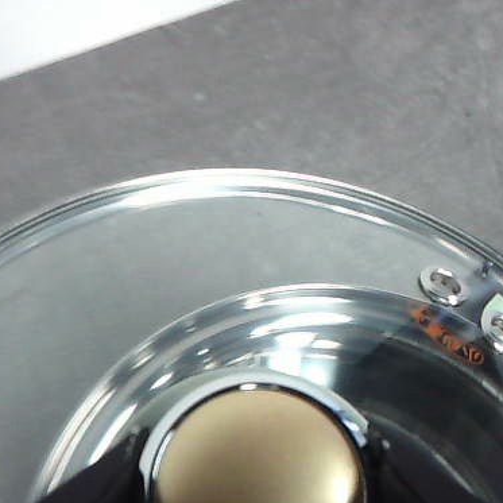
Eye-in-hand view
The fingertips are twenty-five centimetres off the table.
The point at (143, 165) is zero centimetres above the table.
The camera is thirty-eight centimetres above the table.
